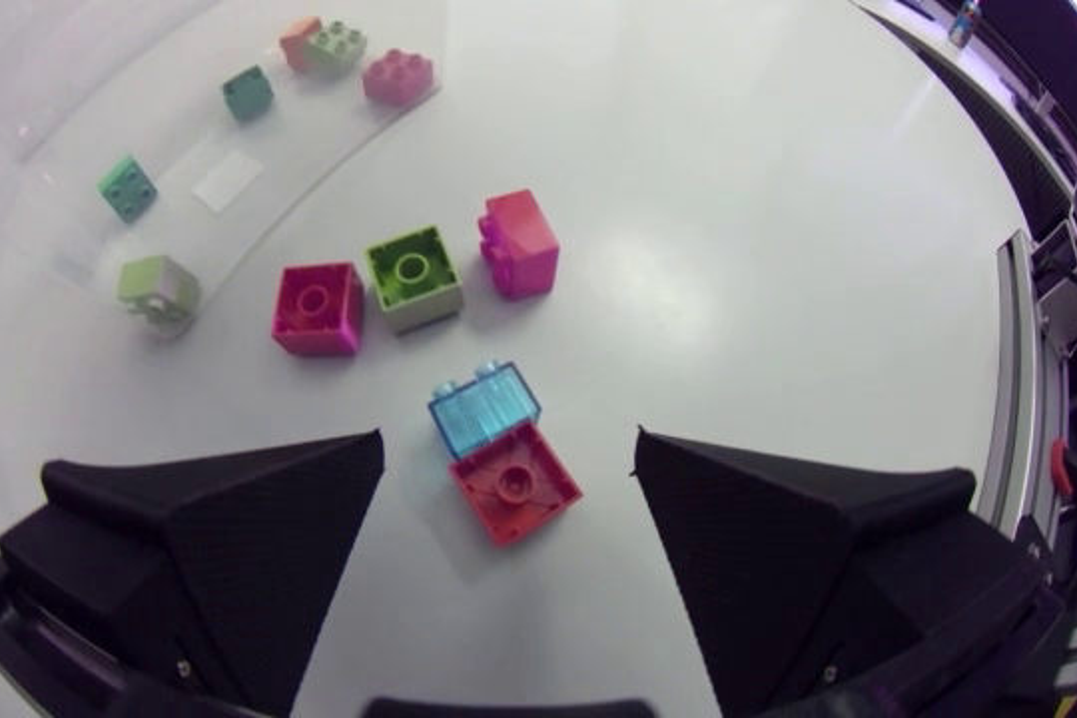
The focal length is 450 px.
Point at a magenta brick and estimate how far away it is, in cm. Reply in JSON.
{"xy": [316, 310], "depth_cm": 17.4}
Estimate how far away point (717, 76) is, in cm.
27.6
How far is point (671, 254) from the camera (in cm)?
20.3
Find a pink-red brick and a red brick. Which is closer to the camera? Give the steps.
Pink-red brick: pixel (517, 244), depth ~ 16.7 cm
Red brick: pixel (515, 489), depth ~ 14.3 cm
Comparison: 14.3 < 16.7
Closer to the camera: red brick
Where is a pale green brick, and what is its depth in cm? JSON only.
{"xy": [158, 294], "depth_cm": 15.7}
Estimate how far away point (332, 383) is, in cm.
17.5
